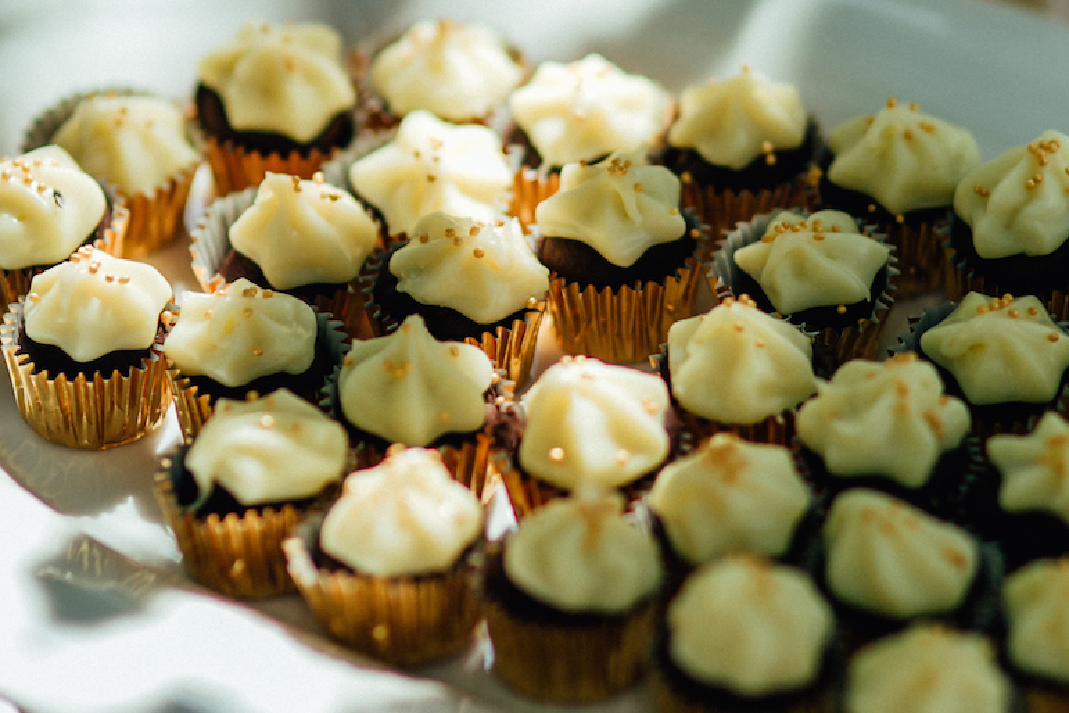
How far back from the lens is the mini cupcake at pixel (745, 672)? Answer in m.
0.531 m or so.

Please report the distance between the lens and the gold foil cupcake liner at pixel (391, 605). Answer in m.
0.556 m.

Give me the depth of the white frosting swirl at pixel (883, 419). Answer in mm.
Estimated at 577 mm.

